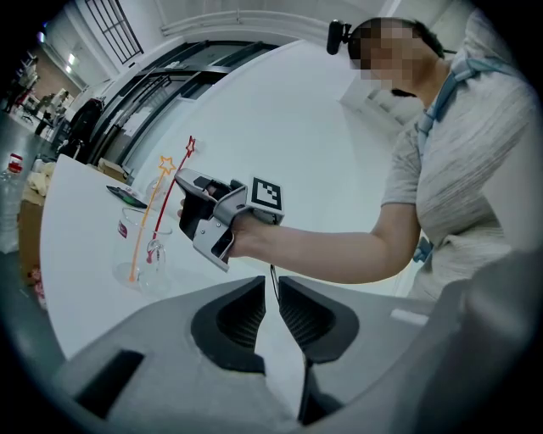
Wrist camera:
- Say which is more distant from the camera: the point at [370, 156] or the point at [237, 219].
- the point at [370, 156]
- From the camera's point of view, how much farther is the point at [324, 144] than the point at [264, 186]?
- 0.665 meters
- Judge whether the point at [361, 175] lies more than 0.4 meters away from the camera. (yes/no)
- yes
